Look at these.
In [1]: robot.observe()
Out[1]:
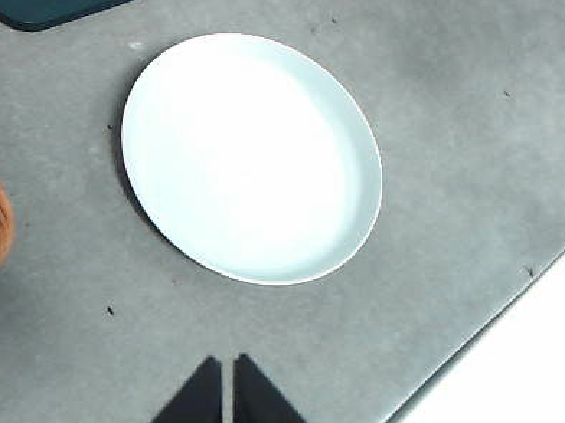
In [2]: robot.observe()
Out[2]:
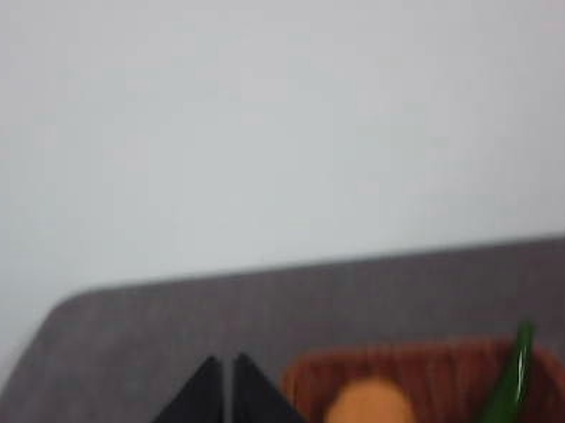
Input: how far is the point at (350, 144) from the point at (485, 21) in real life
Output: ~18.5 cm.
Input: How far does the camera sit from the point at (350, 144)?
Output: ~74.9 cm.
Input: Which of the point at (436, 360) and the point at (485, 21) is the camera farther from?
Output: The point at (485, 21).
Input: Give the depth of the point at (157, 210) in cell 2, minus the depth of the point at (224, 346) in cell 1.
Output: 36.5 cm.
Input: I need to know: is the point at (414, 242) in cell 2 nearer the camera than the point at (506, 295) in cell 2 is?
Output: No.
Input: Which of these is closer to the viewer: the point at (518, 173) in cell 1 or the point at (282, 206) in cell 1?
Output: The point at (282, 206) in cell 1.
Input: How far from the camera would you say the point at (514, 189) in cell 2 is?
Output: ~78.0 cm.
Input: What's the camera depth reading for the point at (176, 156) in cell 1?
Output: ~43.2 cm.
